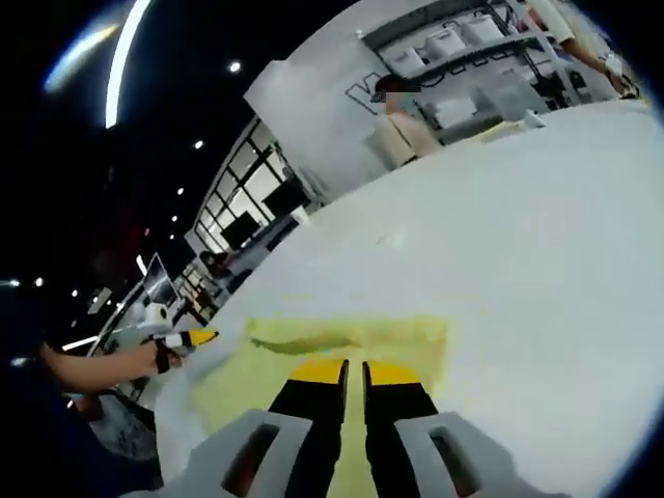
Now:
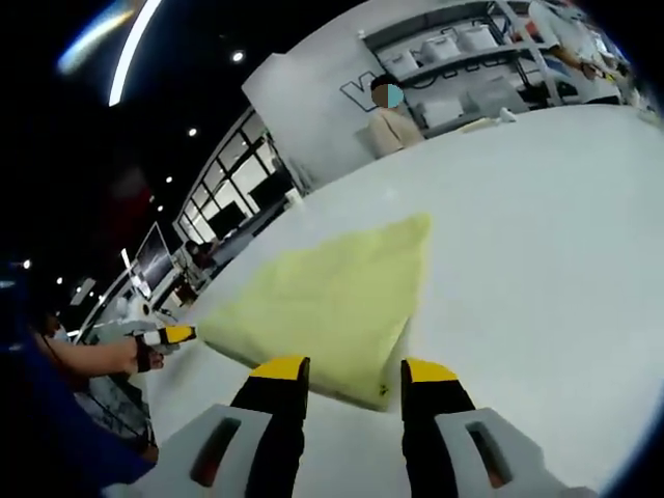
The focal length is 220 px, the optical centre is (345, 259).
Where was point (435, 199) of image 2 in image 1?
[453, 276]
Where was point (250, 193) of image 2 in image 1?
[264, 201]
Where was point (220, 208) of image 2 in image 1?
[235, 216]
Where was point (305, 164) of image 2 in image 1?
[316, 173]
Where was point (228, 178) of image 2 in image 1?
[241, 187]
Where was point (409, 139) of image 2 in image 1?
[421, 145]
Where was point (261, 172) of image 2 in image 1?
[274, 180]
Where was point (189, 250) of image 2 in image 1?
[204, 261]
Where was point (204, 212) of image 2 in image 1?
[220, 220]
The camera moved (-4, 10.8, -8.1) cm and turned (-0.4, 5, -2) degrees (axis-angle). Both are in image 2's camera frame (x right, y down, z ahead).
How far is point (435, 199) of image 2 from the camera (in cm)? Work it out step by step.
Same point in image 1: (453, 276)
Lens distortion: too large to triangulate
Depth ≈ 29.8 cm
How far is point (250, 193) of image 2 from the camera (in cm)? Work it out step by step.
Same point in image 1: (264, 201)
Lens distortion: too large to triangulate
Depth ≈ 395.6 cm
